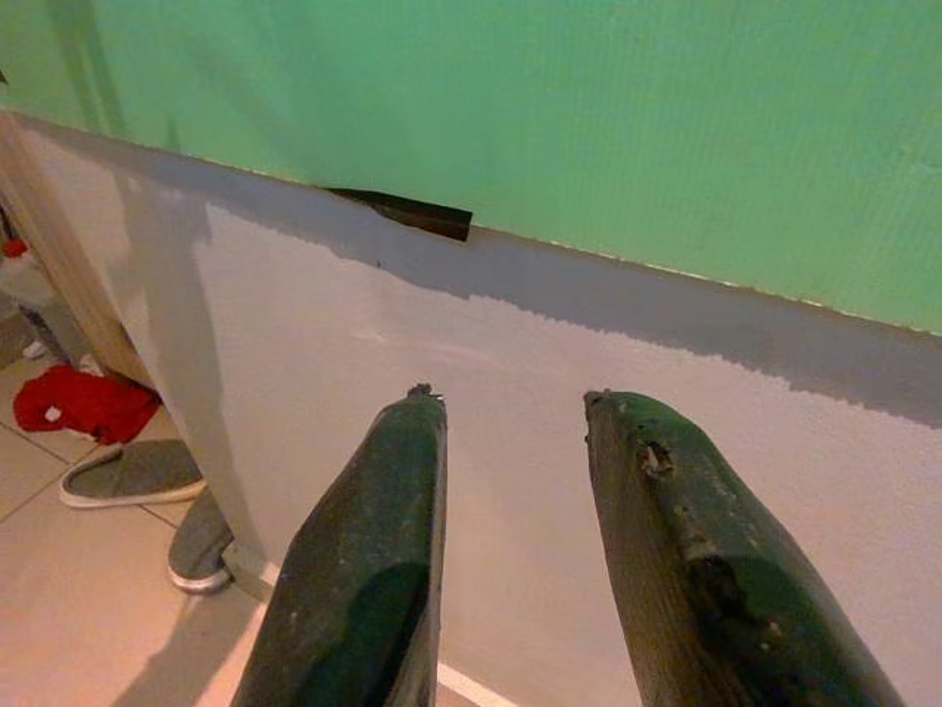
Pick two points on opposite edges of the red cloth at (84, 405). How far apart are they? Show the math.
Physical span: about 9.5 cm
Endpoints: (81, 430), (90, 375)
Apparent span = sqrt((90 - 81)^2 + (430 - 375)^2) = 56 px
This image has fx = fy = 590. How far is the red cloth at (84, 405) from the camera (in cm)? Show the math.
Distance = focal length * physical span / apparent span = 590 * 9.5 / 56 = 100.1 cm
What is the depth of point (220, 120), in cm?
29.2
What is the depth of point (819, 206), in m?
0.179
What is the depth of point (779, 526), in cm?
6.6
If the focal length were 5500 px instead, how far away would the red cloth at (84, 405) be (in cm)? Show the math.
Distance = focal length * physical span / apparent span = 5500 * 9.5 / 56 = 933.0 cm
